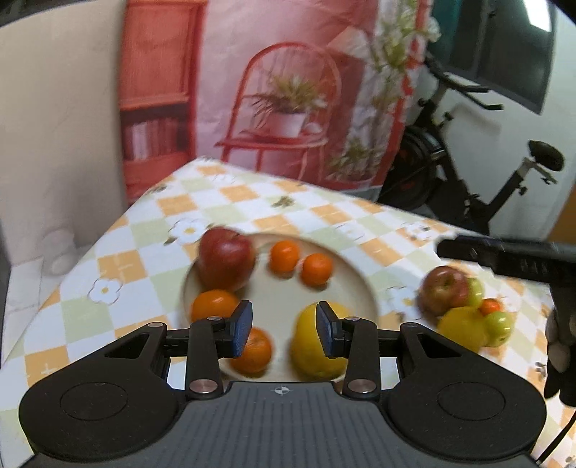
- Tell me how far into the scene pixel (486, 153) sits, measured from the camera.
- About 113.5 cm from the camera.
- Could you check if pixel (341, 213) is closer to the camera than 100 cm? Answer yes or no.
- yes
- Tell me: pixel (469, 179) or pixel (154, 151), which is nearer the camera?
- Pixel (154, 151), I think.
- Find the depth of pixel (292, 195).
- Depth: 48.8 cm.
